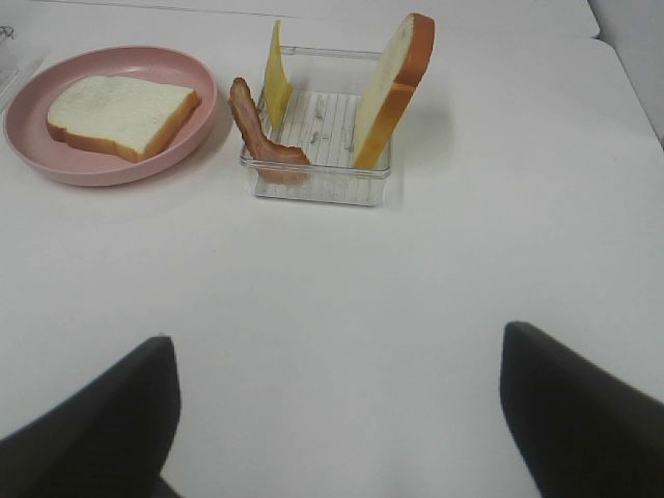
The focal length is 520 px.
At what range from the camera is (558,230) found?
45.3 centimetres

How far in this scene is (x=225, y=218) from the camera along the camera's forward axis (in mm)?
460

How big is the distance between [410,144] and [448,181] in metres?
0.061

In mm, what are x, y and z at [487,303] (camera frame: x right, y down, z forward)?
(120, 57, 405)

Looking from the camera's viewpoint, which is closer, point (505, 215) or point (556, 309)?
point (556, 309)

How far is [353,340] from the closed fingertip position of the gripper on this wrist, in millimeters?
268

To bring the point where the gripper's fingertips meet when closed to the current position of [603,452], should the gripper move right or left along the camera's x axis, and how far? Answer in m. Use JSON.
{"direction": "right", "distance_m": 0.042}

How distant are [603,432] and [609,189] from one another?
1.517 feet

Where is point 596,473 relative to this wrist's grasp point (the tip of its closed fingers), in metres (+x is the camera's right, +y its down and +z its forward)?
(0.042, 0.008, -0.037)

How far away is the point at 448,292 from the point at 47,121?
0.407 m

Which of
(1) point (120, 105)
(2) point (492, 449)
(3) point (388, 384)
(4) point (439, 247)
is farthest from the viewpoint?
(1) point (120, 105)

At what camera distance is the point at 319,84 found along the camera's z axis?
579 mm

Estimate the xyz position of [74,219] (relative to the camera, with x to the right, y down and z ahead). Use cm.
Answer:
(-22.5, -0.9, 45.7)

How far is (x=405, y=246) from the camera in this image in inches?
17.34

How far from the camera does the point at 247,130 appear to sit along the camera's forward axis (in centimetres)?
44.5

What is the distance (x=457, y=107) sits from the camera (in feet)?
1.850

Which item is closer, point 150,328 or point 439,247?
point 150,328

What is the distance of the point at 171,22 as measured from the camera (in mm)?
669

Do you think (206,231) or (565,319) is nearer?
(565,319)

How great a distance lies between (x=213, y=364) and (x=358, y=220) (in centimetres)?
17.5

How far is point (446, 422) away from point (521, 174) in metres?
0.258

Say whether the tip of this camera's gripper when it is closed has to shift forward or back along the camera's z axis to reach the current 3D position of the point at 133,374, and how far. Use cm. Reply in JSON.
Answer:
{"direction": "back", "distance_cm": 2.4}

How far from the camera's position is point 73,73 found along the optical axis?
567 mm

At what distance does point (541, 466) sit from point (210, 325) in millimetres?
318

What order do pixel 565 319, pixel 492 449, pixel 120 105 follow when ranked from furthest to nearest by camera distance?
pixel 120 105, pixel 565 319, pixel 492 449

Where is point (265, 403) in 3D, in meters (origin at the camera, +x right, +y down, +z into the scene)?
(-0.046, 0.117, 0.352)

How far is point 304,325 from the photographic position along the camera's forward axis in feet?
1.282
